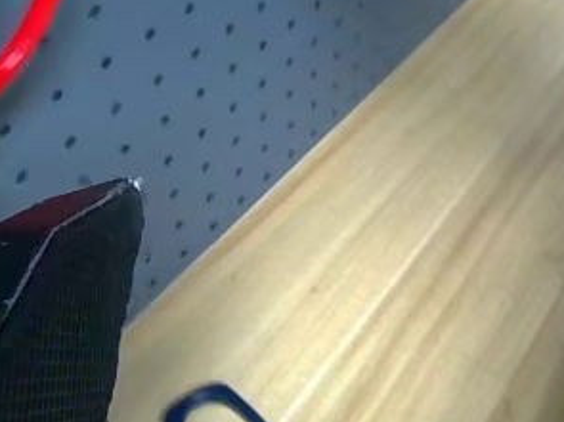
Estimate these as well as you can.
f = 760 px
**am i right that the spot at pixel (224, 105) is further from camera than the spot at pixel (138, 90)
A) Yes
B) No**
A

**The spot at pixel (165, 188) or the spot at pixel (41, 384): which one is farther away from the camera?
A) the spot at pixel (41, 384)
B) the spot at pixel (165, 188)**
B

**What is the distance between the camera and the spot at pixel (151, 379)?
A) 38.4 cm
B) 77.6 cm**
A

